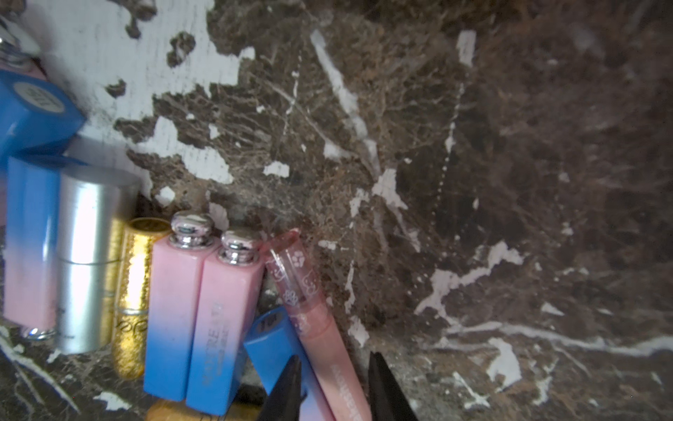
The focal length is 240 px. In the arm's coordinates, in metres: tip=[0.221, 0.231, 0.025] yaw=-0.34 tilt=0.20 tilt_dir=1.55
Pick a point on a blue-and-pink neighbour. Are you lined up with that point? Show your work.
Blue-and-pink neighbour: pixel (269, 342)
Spot straight below the gripper: (336, 330)
Error right in the picture: about -0.028 m
Error up in the picture: about -0.002 m
Picture right, in the arm's axes = (cos(yaw), sin(yaw)) = (cos(-0.34), sin(-0.34)) = (0.943, -0.333)
Picture up, in the arm's axes = (-sin(yaw), cos(yaw)) = (0.333, 0.943)
Move = error right * picture right + error up * picture up = -0.028 * (0.943, -0.333) + (-0.002) * (0.333, 0.943) = (-0.027, 0.007) m
Goal = tip + move = (0.221, 0.231) + (-0.027, 0.007) = (0.194, 0.238) m
Length of the move = sqrt((-0.027)^2 + 0.007^2) = 0.028 m
Lined up (within 0.02 m)? 0.028 >= 0.02, so no
